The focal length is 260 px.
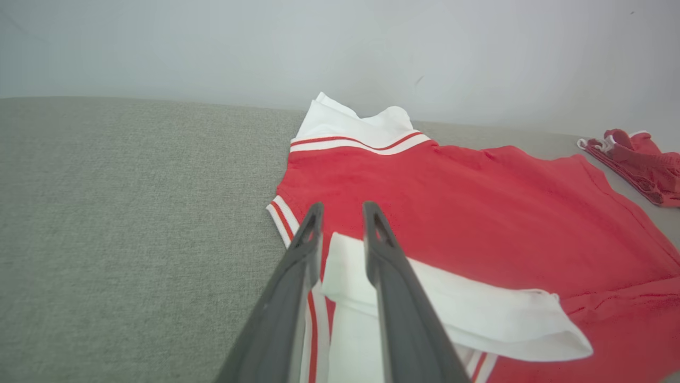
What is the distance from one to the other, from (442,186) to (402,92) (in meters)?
0.301

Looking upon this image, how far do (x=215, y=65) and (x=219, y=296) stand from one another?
375 mm

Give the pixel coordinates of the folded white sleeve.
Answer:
[451,314]

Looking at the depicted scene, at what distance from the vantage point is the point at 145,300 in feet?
0.478

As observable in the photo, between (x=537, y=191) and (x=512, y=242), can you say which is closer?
(x=512, y=242)

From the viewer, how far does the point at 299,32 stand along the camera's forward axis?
0.390 m

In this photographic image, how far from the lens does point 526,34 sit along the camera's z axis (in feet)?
1.511

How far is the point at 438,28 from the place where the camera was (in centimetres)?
42.4

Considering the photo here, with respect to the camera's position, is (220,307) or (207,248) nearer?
(220,307)

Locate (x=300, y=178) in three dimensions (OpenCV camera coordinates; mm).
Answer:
(-34, -5, 228)

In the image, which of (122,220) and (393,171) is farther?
(393,171)

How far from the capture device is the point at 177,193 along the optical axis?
201mm

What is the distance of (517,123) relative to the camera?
0.622m

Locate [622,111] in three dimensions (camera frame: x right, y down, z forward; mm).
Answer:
(778, -203, 666)

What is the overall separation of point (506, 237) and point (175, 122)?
1.131ft

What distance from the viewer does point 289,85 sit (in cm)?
44.8

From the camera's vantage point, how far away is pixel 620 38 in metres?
0.498

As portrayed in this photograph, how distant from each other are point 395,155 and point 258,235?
164mm
